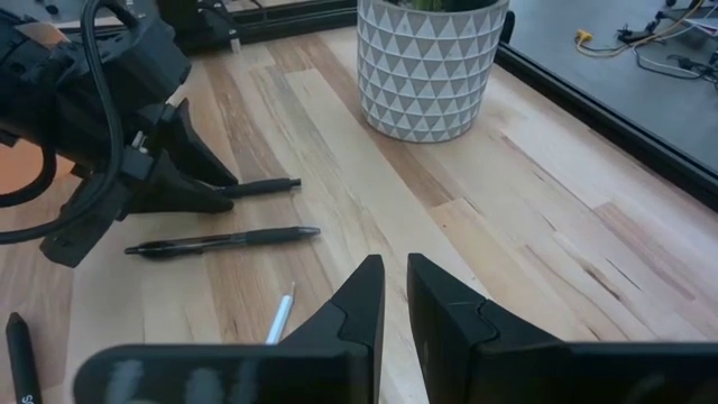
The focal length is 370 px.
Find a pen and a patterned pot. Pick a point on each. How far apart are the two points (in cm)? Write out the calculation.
Pen: pixel (168, 248), depth ≈ 26.6 cm
Patterned pot: pixel (427, 51), depth ≈ 29.5 cm
Gap in the image plane ≈ 25.1 cm
Depth gap = 29.5 − 26.6 = 2.9 cm
Distance = √(gap in the image plane² + depth gap²) = √(25.1² + 2.9²) = 25.3 cm
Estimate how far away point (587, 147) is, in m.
0.368
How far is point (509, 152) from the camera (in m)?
0.361
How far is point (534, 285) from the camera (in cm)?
25.9
